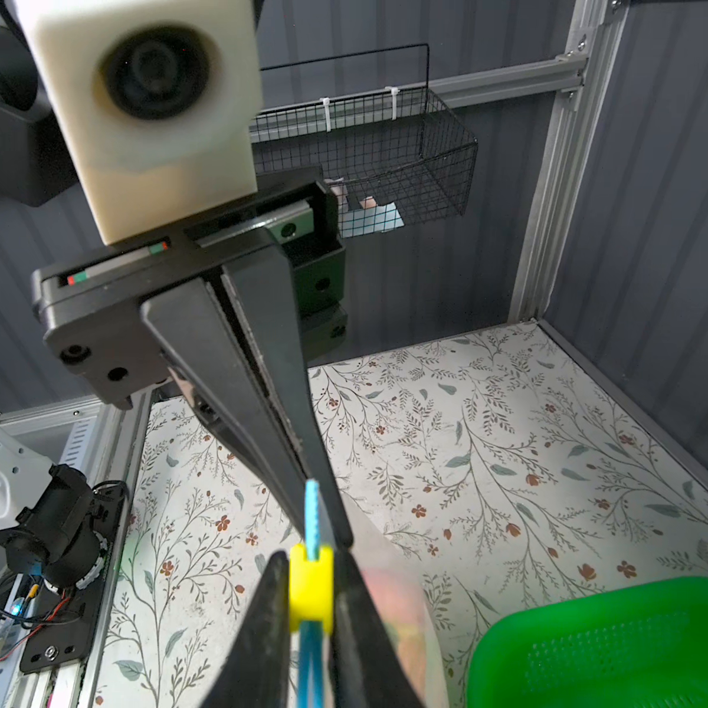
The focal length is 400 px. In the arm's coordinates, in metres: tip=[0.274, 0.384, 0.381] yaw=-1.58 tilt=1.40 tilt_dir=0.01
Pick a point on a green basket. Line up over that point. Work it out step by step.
Green basket: at (687, 640)
Going straight down, the gripper lands at: (317, 574)
Error right in the image ≈ 0.279 m
Error up in the image ≈ 0.087 m, after correcting for the viewing angle (in raw pixels, the point is below the landing spot)
Image right, in the arm's axes = (cos(yaw), sin(yaw)) = (cos(-1.58), sin(-1.58)) = (-0.009, -1.000)
Image up, in the arm's axes = (-sin(yaw), cos(yaw)) = (1.000, -0.009)
Move = error right × image right + error up × image up = 0.279 × (-0.009, -1.000) + 0.087 × (1.000, -0.009) = (0.084, -0.280) m
Target = tip + move = (0.274, 0.384) + (0.084, -0.280) = (0.358, 0.104) m
Distance to move = √(0.084² + (-0.280)²) = 0.292 m
Lined up before moving (within 0.02 m)? 0.292 ≥ 0.02, so no
